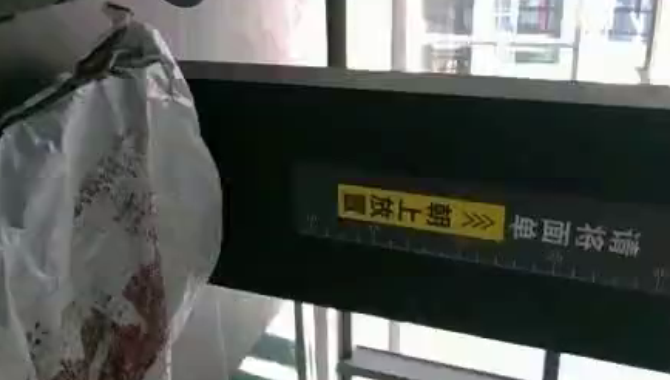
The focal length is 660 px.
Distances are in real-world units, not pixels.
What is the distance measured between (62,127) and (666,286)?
0.966ft

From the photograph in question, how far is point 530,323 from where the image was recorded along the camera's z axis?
37.4 cm

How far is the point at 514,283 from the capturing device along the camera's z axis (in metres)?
0.367

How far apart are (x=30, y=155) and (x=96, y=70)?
51mm

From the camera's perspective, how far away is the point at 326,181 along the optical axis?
377 mm

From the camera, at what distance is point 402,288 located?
1.274 feet

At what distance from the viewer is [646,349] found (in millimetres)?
361

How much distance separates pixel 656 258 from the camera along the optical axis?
340mm

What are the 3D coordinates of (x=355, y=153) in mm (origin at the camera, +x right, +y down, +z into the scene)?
(10, -21, 365)

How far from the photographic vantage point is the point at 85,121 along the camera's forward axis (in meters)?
0.264

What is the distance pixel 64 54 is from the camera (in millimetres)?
318

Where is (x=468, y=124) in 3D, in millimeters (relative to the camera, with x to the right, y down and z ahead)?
(67, -34, 342)

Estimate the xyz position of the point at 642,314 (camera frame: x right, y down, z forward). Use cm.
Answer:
(15.5, 6.2, 35.4)

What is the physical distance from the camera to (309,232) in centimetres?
39.3

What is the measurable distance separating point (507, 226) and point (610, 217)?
0.162ft
